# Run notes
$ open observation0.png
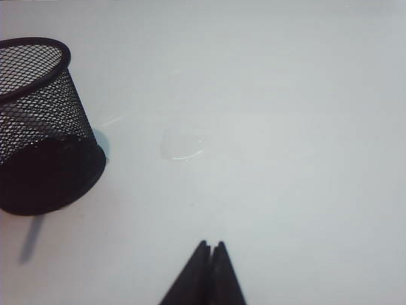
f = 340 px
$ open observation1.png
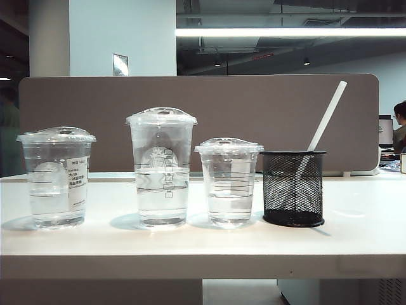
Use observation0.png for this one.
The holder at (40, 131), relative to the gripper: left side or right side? left
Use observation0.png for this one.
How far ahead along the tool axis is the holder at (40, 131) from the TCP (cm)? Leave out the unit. 13
